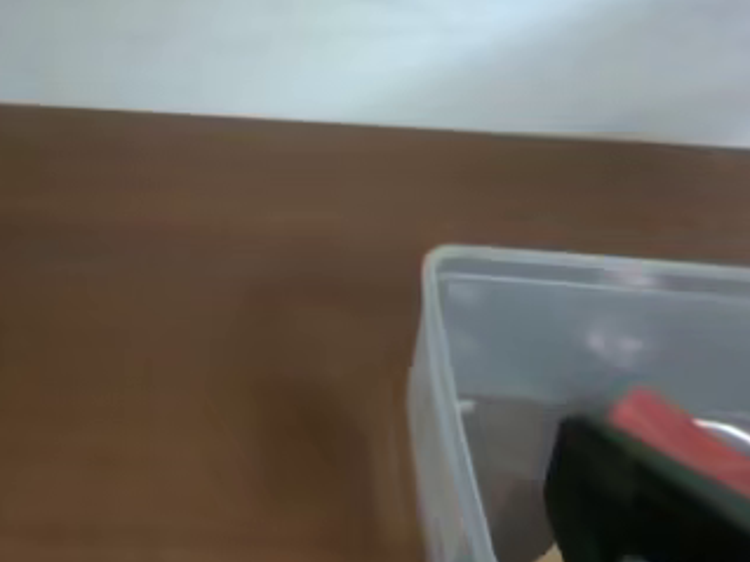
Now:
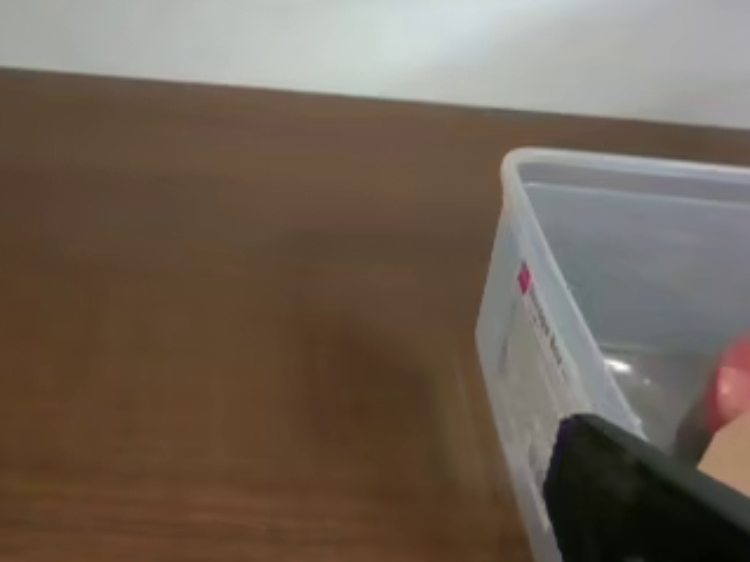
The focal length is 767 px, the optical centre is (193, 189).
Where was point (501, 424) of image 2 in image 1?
[423, 482]
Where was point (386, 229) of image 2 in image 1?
[340, 276]
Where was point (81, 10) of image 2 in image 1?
[59, 51]
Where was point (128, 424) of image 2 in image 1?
[106, 492]
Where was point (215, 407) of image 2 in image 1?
[180, 473]
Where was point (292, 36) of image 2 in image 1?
[260, 70]
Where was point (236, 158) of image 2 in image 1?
[206, 202]
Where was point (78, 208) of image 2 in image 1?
[62, 265]
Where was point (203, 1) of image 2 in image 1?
[174, 40]
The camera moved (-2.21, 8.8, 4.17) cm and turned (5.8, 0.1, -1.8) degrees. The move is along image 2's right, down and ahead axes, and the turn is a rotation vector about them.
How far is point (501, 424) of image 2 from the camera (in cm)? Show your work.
In image 1: (423, 482)
Lens distortion: small
With the camera's turn undone = (423, 482) rotated by (-5.8, -0.1, 1.8) degrees = (421, 582)
Shift in y = 582 - 424 = 158 px
Pixels from centre = 582 - 189 = 393 px
Depth = (focal length * move down - pixels from centre * move ahead) / shift = (767 * 8.8 - 393 * 4.17) / 158 = (6749.6 - 1638.81) / 158 = 5110.79 / 158 = 32.3 cm
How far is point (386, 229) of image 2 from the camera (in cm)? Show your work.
In image 1: (340, 276)
Lens distortion: small
With the camera's turn undone = (340, 276) rotated by (-5.8, -0.1, 1.8) degrees = (337, 360)
Shift in y = 360 - 229 = 131 px
Pixels from centre = 360 - 189 = 171 px
Depth = (focal length * move down - pixels from centre * move ahead) / shift = (767 * 8.8 - 171 * 4.17) / 131 = (6749.6 - 713.07) / 131 = 6036.53 / 131 = 46.1 cm
